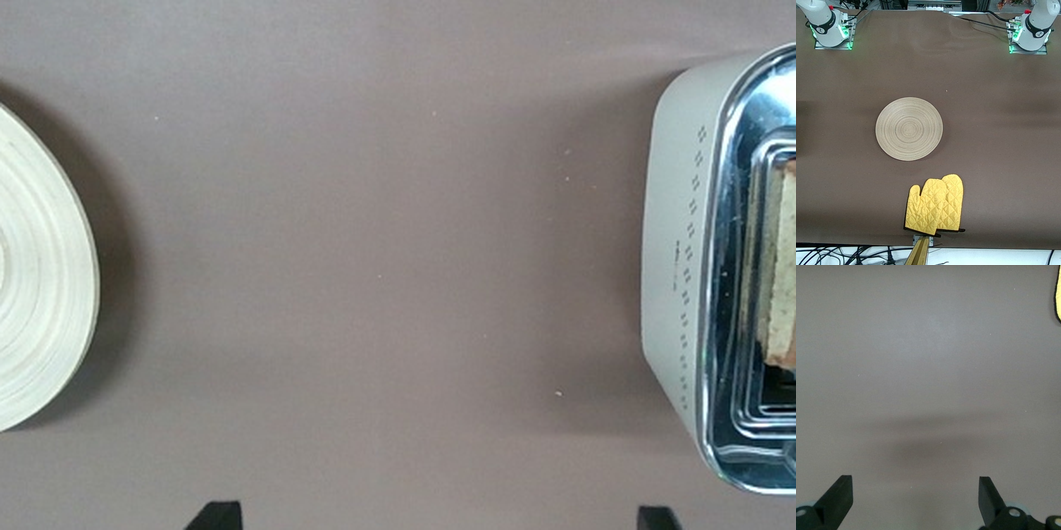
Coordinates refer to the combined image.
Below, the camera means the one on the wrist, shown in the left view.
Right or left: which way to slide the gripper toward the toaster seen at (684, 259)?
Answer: Right.
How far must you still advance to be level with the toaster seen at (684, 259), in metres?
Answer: 0.230 metres.
